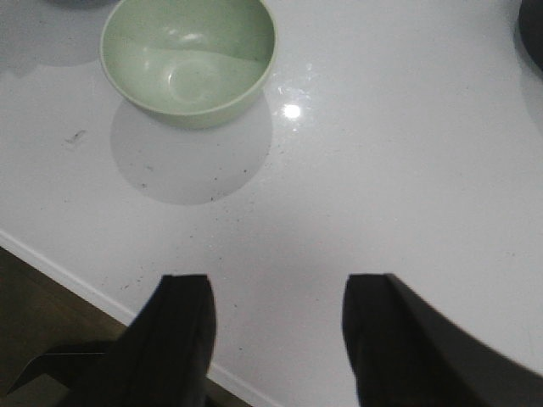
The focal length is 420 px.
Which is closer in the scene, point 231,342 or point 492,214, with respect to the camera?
point 231,342

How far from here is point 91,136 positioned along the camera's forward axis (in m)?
0.353

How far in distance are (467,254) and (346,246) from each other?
9.1cm

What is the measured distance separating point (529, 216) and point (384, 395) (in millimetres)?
315

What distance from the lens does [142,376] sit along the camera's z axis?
78mm

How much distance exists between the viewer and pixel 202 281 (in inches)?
4.21

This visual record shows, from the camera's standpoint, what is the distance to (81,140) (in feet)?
1.154

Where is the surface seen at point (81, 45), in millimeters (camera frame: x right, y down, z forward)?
(-172, -136, 387)

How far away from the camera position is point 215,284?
309 millimetres

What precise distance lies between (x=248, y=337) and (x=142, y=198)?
0.444 ft

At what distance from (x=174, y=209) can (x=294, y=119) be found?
0.419 feet

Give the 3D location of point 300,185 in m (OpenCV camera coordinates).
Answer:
(0.026, -0.007, 0.338)

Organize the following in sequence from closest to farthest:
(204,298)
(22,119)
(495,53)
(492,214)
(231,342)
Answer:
(204,298)
(231,342)
(492,214)
(22,119)
(495,53)

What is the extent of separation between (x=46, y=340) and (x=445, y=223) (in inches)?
39.01

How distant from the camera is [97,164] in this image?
343mm

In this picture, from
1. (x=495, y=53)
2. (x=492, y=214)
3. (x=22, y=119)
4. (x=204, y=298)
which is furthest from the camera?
(x=495, y=53)

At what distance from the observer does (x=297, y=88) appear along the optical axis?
373 mm

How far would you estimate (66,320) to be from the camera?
3.311 feet

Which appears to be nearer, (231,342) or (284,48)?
(231,342)

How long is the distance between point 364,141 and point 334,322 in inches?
5.94

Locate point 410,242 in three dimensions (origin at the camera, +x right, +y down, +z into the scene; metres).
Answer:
(0.109, 0.037, 0.322)

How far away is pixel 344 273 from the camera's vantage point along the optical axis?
1.025ft

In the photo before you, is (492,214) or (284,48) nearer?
(492,214)
